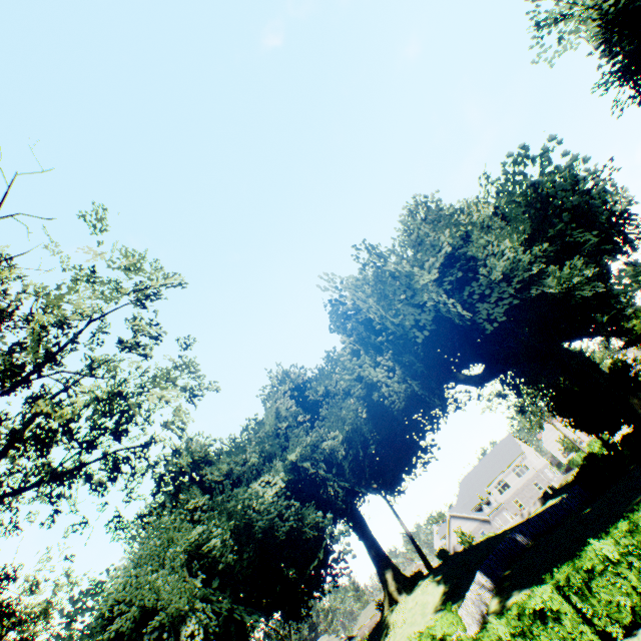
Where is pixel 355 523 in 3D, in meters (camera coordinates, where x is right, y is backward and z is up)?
(4.24, -39.28, -24.86)

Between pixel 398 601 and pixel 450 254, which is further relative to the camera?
pixel 398 601

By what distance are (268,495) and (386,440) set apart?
17.0 meters

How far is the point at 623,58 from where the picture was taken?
18.1 meters

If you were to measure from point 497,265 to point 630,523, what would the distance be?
1213cm

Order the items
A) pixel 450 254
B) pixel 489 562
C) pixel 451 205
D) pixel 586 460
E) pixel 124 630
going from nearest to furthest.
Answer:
pixel 450 254 < pixel 124 630 < pixel 489 562 < pixel 451 205 < pixel 586 460

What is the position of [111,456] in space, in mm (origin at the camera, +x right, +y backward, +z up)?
(-9214, -14141, -5988)

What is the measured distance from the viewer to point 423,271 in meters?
18.0

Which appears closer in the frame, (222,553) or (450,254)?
(450,254)

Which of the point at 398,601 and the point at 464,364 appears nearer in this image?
the point at 464,364

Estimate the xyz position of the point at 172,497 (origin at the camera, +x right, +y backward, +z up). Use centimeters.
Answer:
(-1605, -3481, -1920)

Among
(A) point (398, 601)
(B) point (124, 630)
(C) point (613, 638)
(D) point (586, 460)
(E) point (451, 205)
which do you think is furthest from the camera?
(D) point (586, 460)

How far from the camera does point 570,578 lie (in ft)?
32.3

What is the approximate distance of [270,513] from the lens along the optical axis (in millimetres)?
25250

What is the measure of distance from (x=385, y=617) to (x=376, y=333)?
3214 cm

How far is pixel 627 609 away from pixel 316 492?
2831cm

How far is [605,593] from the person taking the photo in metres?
9.33

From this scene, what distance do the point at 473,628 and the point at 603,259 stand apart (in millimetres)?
27917

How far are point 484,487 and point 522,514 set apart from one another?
511 inches

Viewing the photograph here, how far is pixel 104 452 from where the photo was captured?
14992 mm

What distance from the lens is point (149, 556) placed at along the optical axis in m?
25.2

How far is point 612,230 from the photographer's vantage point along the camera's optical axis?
762 inches

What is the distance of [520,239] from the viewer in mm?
17859
